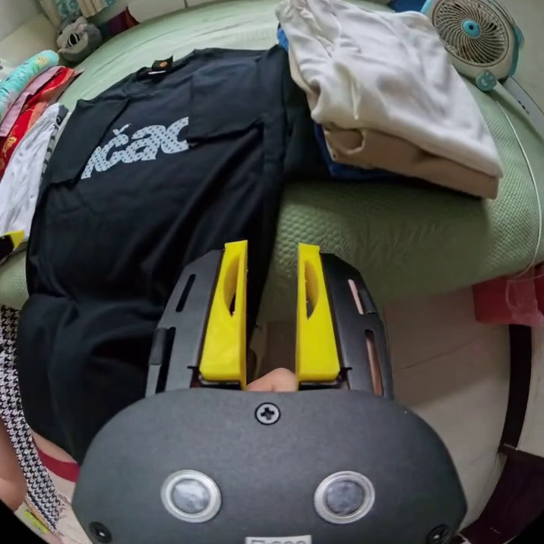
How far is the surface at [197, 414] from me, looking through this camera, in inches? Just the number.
2

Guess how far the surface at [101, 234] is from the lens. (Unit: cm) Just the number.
22

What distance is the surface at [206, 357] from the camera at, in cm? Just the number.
7

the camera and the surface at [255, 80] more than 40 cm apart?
no

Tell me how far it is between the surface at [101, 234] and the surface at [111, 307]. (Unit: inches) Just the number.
4

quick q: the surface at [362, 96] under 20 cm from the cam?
yes

